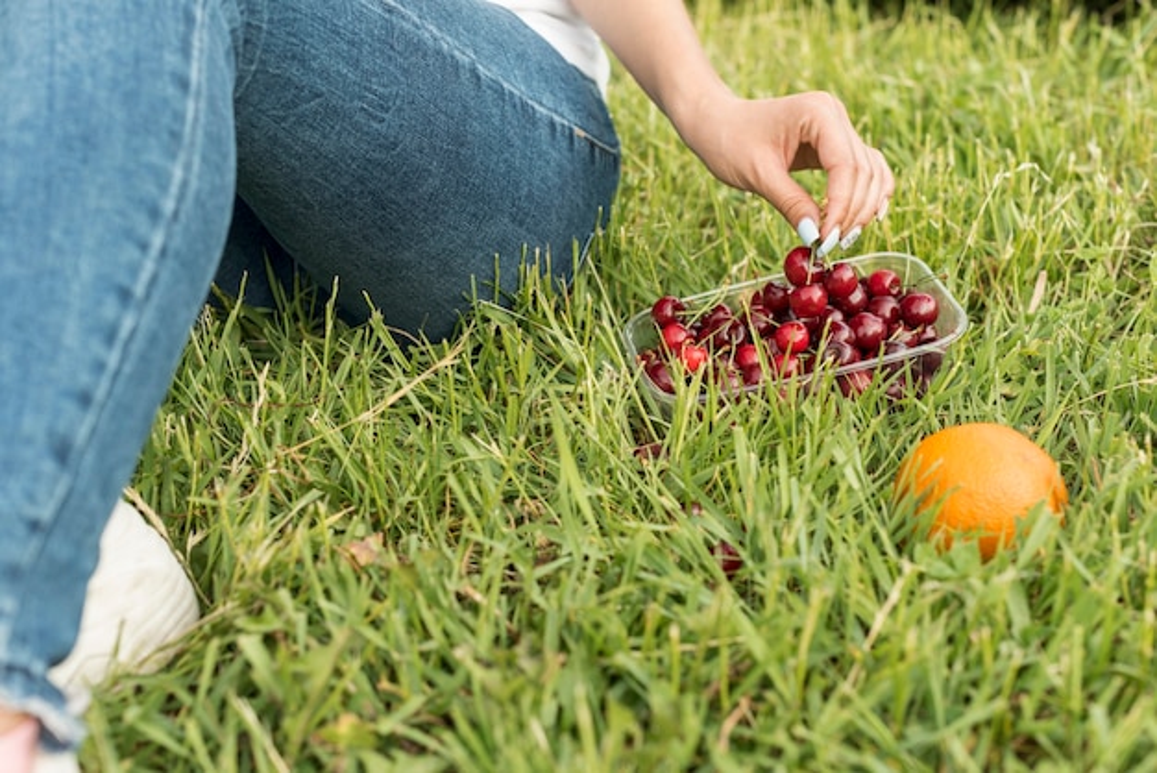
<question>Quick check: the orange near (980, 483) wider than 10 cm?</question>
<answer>No</answer>
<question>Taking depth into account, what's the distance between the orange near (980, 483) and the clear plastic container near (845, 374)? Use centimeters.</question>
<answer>13.8 cm</answer>
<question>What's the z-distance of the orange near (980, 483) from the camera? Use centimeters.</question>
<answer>96.2 cm</answer>
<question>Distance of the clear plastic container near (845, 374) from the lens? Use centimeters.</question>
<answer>108.2 cm</answer>
